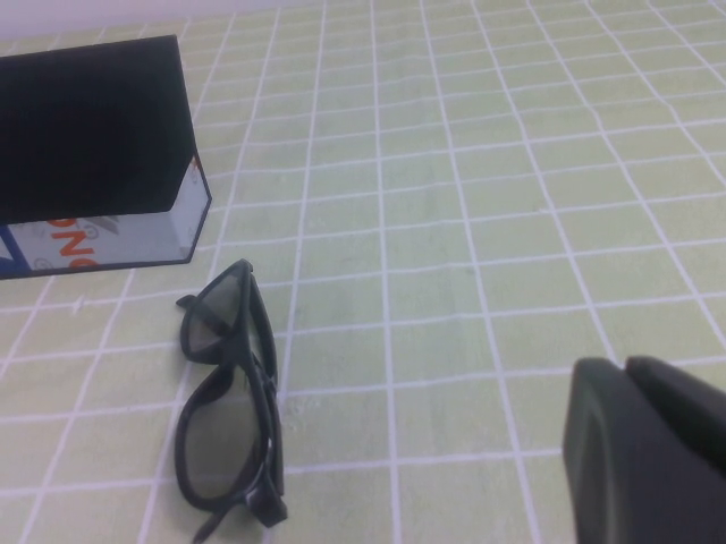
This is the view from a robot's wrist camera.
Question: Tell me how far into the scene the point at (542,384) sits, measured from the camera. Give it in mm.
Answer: 315 millimeters.

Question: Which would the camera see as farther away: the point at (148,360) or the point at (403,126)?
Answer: The point at (403,126), I'd say.

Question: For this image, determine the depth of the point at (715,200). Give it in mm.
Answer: It's about 403 millimeters away.

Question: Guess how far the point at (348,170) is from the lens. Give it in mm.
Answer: Its depth is about 487 millimeters.

